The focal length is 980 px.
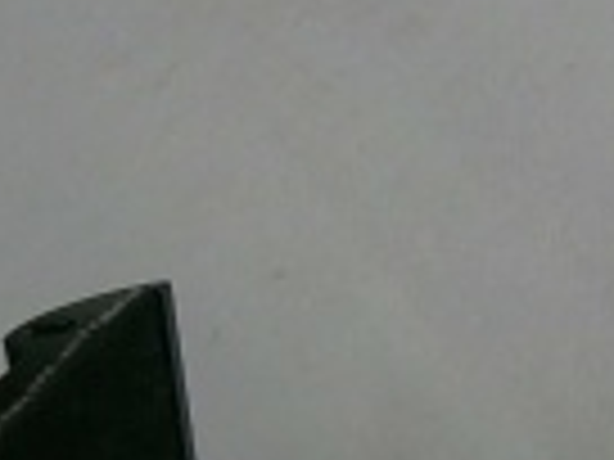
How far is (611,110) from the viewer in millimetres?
166

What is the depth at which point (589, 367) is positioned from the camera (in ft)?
0.455

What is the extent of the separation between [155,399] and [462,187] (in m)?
0.088

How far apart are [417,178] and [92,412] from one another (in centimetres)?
10.0

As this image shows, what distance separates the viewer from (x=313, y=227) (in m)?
0.174

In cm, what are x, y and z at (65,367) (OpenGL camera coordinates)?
(-1.7, -1.0, -8.0)

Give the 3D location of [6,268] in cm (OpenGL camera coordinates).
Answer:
(-5.2, -0.7, -19.4)

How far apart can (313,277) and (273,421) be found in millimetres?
26

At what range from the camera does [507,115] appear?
174 mm

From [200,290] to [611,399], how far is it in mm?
73

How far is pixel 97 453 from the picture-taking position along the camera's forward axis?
0.082 meters

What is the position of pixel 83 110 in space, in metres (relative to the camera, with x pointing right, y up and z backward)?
(-0.043, 0.024, -0.215)

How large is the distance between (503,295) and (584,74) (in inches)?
1.91

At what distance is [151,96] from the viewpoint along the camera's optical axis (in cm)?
21.0

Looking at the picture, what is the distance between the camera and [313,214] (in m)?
0.176

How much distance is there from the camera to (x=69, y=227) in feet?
0.640

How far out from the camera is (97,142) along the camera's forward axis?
207 mm

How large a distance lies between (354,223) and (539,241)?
3.3 centimetres
